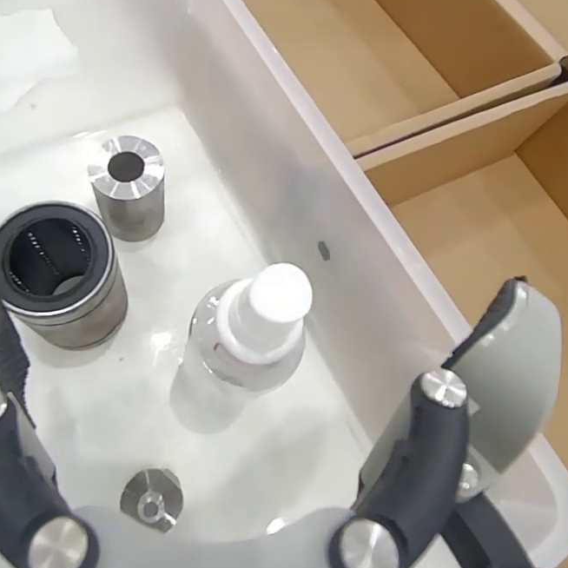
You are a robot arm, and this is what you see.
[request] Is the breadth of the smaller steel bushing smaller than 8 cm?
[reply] Yes.
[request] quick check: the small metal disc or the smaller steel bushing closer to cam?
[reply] The small metal disc.
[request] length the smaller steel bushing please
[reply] 5.8 cm.
